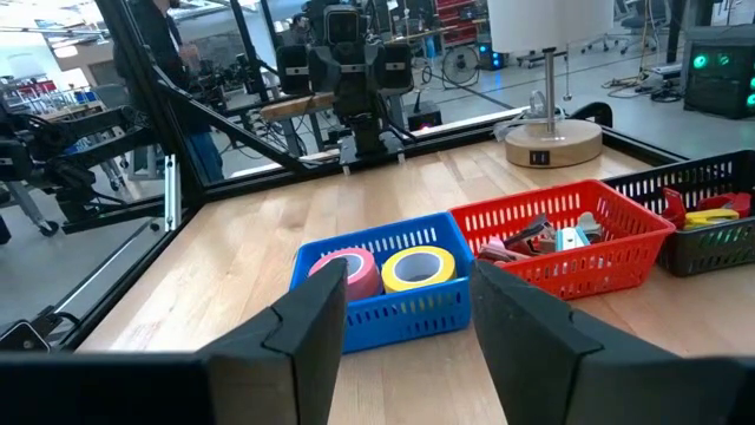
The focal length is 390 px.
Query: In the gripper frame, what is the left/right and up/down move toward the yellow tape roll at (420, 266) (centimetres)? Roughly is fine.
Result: Right 3 centimetres, then down 10 centimetres.
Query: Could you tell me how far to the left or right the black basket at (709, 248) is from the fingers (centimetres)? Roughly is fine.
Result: Right 25 centimetres.
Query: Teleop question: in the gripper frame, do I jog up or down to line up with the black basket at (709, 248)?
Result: Down.
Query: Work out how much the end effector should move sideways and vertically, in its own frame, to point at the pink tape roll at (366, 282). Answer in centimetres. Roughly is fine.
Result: Left 2 centimetres, then down 11 centimetres.
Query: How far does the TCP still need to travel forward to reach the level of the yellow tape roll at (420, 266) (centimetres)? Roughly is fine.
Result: 19 centimetres.
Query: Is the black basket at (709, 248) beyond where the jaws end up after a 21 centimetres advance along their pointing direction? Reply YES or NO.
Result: NO.
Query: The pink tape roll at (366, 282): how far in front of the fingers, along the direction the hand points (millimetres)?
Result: 186 millimetres.
